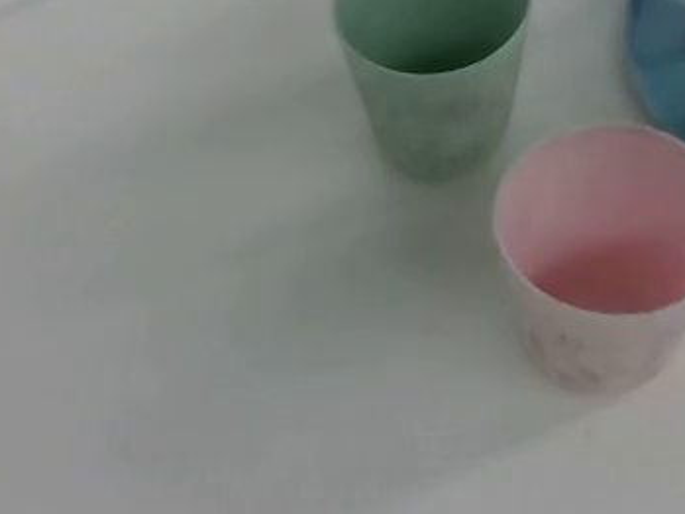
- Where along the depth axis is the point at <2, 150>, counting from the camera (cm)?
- Approx. 56.8 cm
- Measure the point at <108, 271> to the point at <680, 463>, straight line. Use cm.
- Approx. 25.4 cm
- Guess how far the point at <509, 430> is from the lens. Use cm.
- Approx. 46.4 cm
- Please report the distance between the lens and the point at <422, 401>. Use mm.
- Approx. 475 mm
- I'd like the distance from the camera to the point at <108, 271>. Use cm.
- Approx. 52.5 cm
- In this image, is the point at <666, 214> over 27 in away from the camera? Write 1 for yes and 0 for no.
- 0
